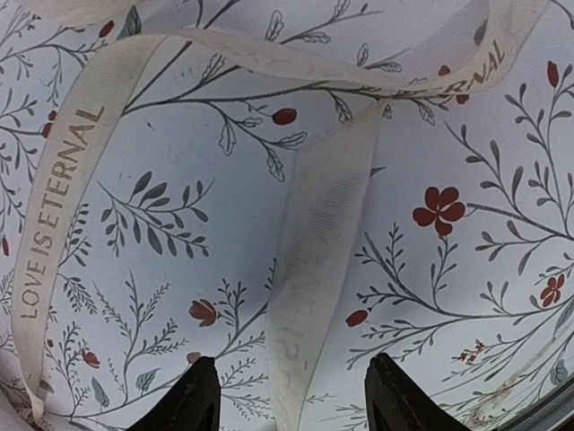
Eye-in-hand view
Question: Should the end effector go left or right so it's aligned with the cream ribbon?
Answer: right

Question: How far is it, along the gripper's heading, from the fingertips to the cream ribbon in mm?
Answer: 36 mm

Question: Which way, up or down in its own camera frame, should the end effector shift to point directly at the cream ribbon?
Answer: up

